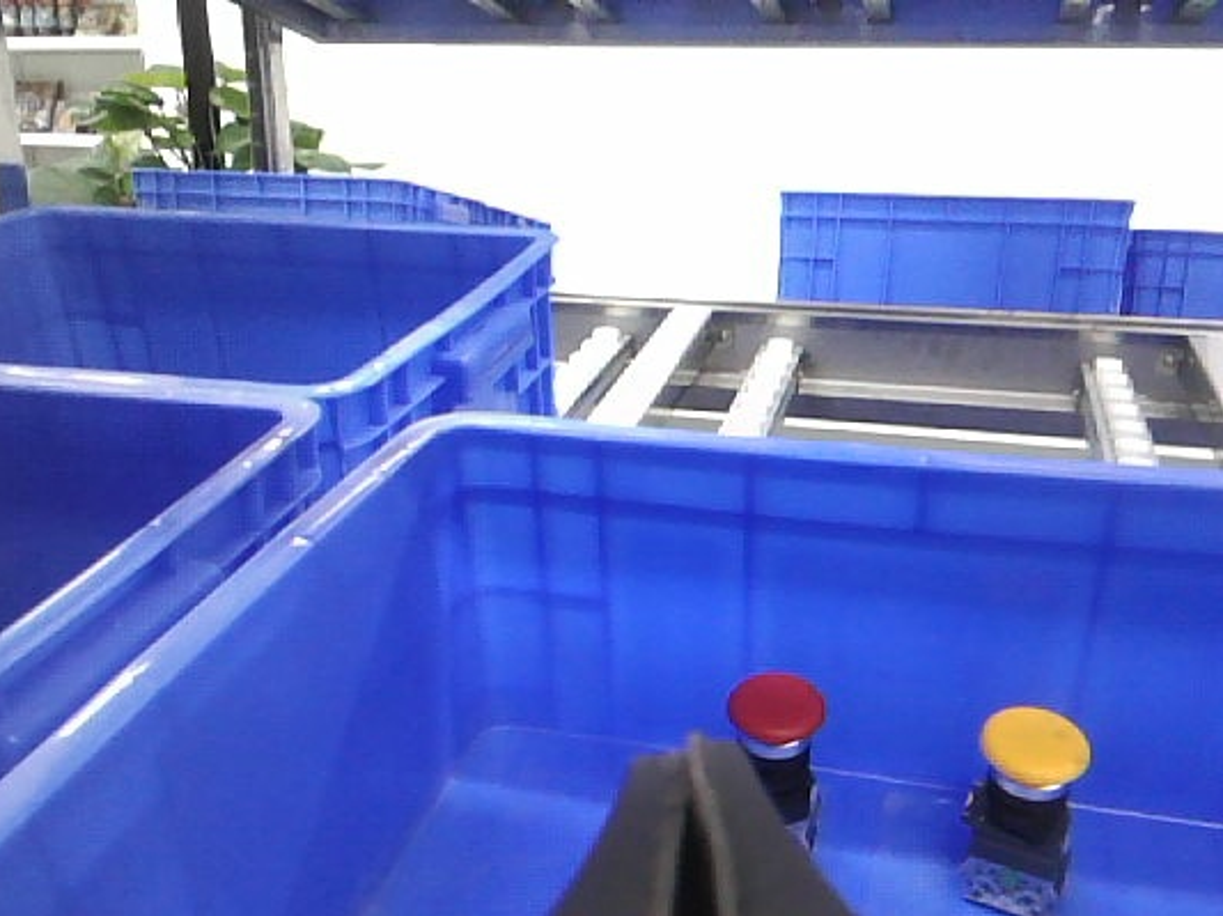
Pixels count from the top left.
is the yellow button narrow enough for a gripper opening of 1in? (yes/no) no
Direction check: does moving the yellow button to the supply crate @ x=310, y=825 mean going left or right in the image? left
